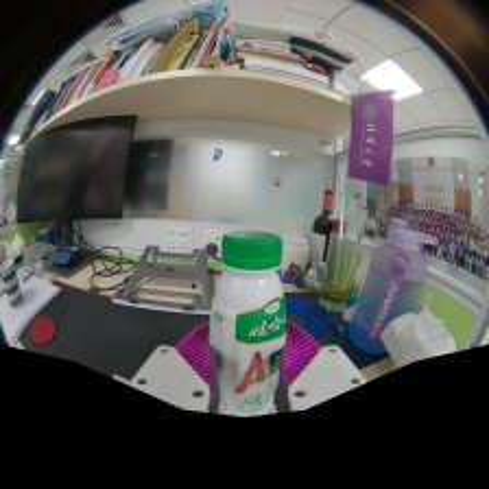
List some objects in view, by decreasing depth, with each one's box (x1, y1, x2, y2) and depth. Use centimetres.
1. dark wine bottle: [310, 190, 334, 264], 52.6 cm
2. black cable: [72, 223, 138, 290], 51.9 cm
3. gray laptop stand: [114, 247, 214, 314], 37.4 cm
4. blue cable: [286, 299, 343, 338], 35.4 cm
5. purple pennant flag: [349, 92, 393, 186], 21.3 cm
6. purple blue water bottle: [349, 227, 437, 354], 19.3 cm

